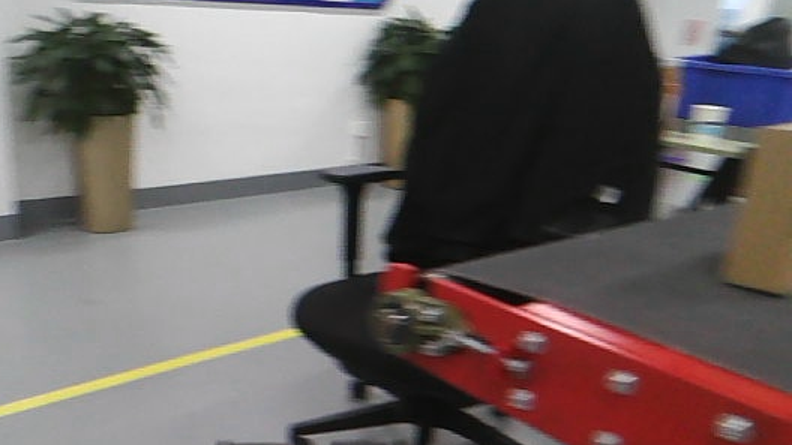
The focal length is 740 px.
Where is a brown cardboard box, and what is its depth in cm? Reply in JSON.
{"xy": [758, 228], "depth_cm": 80.8}
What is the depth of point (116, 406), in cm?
201.6
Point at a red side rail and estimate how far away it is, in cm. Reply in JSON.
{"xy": [611, 393], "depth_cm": 63.2}
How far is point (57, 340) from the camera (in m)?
2.376
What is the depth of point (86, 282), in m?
2.882
